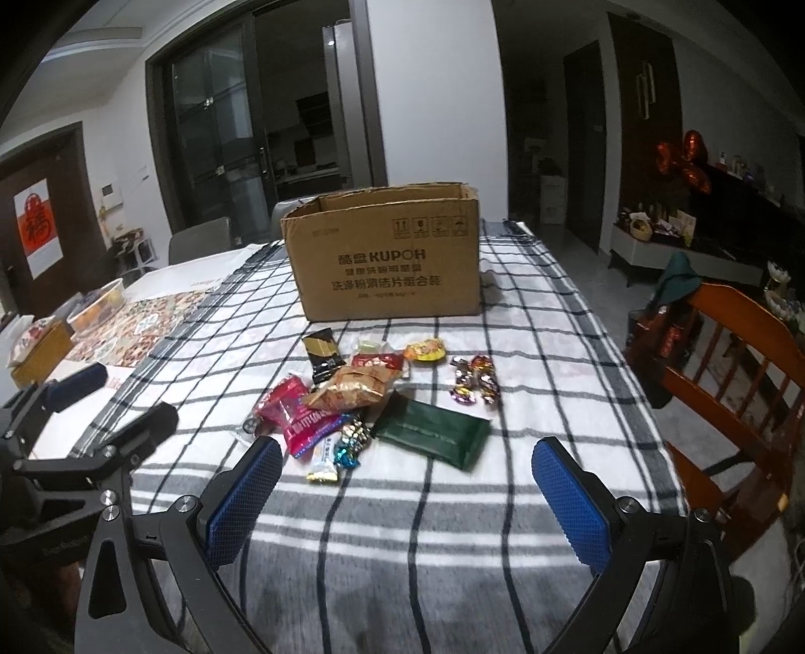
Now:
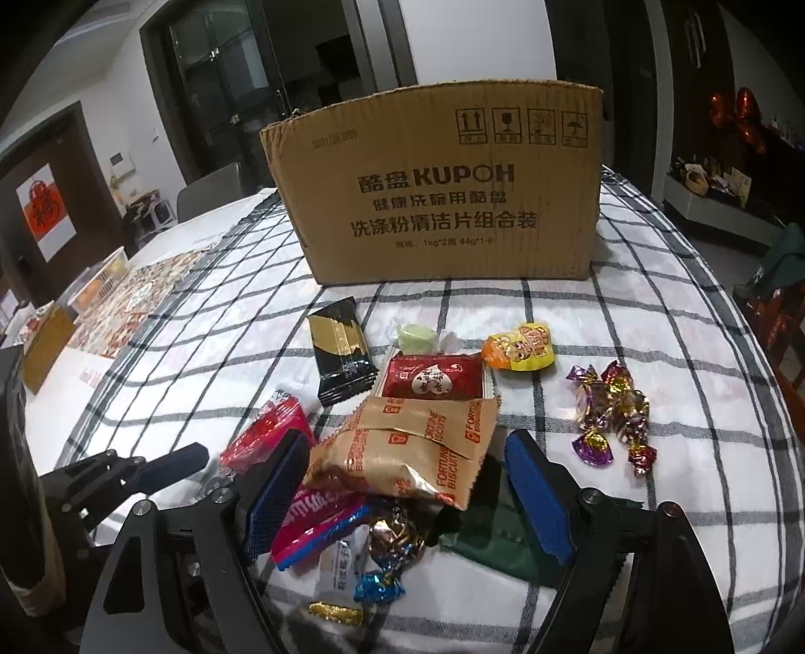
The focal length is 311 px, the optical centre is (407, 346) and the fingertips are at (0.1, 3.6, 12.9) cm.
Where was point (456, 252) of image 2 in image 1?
[393, 300]
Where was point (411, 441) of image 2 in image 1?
[363, 376]
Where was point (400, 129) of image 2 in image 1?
[362, 229]
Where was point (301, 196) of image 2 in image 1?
[302, 264]
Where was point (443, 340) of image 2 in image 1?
[382, 347]
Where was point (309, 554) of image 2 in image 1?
[309, 448]
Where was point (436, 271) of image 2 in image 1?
[382, 313]
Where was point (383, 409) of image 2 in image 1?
[350, 368]
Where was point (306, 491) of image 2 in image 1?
[309, 411]
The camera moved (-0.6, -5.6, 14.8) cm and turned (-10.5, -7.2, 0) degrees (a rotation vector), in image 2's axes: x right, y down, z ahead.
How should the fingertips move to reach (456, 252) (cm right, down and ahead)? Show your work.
In image 1: (393, 300)
Lens distortion: too large to triangulate
Depth ≈ 22.2 cm
Right of the camera ≈ 3.6 cm
Down from the camera ≈ -7.0 cm
From the fingertips = (right, down, depth) - fingertips = (3.6, -7.0, 22.2) - (0.1, 3.6, 12.9) = (3.5, -10.6, 9.3) cm
Would the fingertips close on that exact spot? no
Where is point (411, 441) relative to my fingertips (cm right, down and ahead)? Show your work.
In image 1: (363, 376)
Lens distortion: small
Without the rotation = (363, 376) rotated by (10.5, 7.2, 0) degrees = (402, 319)
Shift in y = 319 - 441 = -122 px
Pixels from centre = 319 - 346 = -27 px
Depth = (focal length * move down - pixels from centre * move ahead) / shift = (311 * (-5.6) - (-27) * 14.8) / (-122) = (-1741.6 - (-399.6)) / (-122) = -1342 / (-122) = 11.0 cm
Right of the camera ≈ 0.2 cm
Down from the camera ≈ 3.5 cm
From the fingertips = (right, down, depth) - fingertips = (0.2, 3.5, 11.0) - (0.1, 3.6, 12.9) = (0.1, -0.1, -1.9) cm
Would the fingertips close on that exact spot? yes
